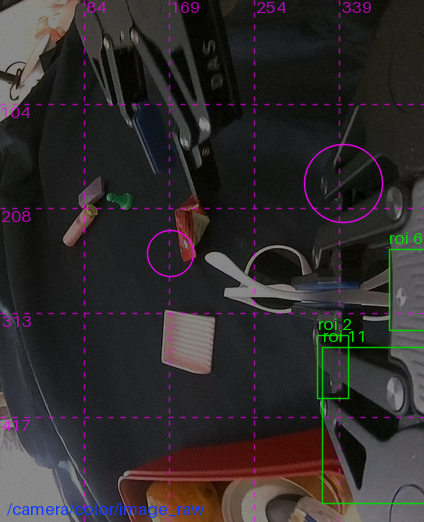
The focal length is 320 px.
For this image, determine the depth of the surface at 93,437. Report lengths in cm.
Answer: about 28.4 centimetres
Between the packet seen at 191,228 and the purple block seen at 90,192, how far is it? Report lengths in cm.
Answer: about 16.8 centimetres
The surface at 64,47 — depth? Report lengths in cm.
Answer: about 38.1 centimetres
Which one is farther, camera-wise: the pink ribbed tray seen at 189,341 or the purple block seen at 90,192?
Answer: the purple block
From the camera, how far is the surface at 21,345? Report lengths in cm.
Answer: about 37.2 centimetres
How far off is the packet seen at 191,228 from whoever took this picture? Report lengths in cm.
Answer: about 23.1 centimetres
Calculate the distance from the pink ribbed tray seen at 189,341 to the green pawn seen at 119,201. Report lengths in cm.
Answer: about 15.2 centimetres
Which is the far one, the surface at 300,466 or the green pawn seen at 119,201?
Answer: the green pawn seen at 119,201
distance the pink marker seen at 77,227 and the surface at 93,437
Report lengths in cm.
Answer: about 22.9 centimetres
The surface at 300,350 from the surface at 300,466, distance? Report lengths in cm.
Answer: about 7.9 centimetres
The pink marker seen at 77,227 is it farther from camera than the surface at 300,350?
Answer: yes
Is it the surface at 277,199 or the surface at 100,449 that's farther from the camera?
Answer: the surface at 100,449
